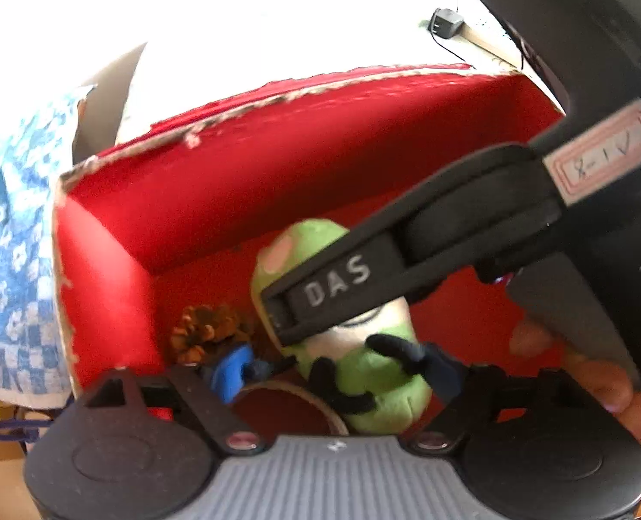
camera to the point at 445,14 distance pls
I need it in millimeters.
Around 351mm.
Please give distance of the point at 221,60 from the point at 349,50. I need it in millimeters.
About 146mm apart.
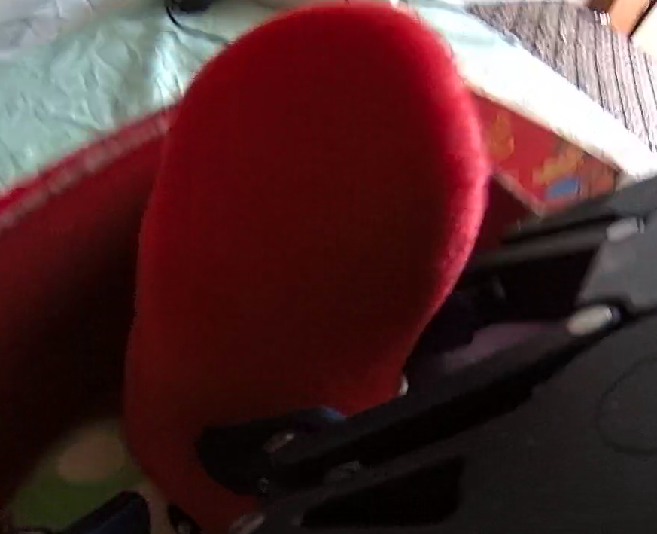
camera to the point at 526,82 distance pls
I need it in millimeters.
Around 487mm.
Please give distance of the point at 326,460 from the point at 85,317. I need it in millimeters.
About 124mm apart.
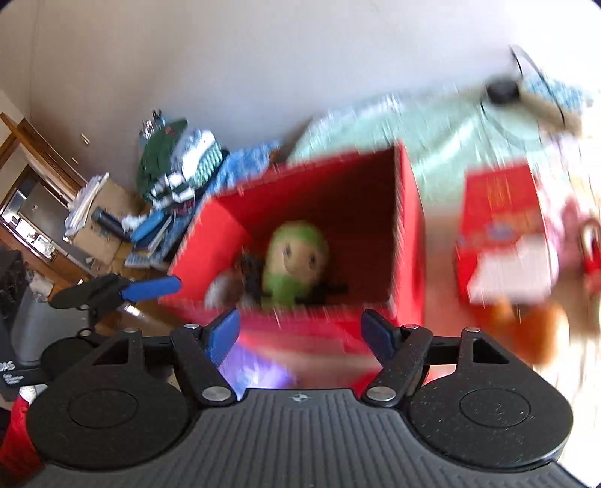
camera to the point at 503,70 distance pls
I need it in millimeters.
Around 356mm.
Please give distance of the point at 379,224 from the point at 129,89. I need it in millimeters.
About 1015mm apart.
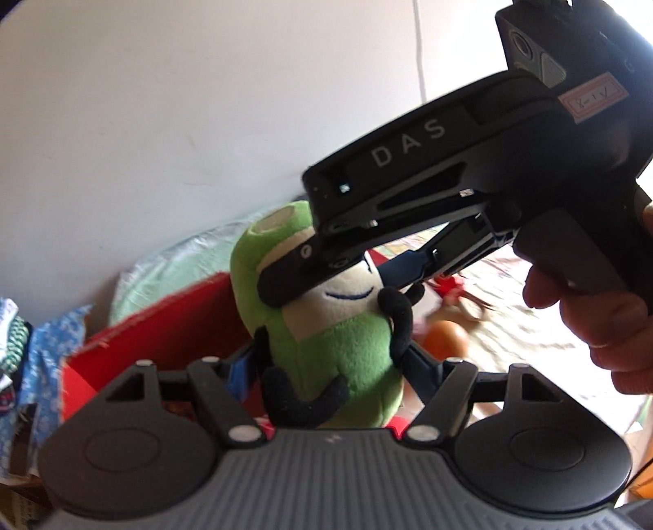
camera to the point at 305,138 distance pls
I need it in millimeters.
Around 635mm.
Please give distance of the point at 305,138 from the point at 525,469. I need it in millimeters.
About 690mm apart.
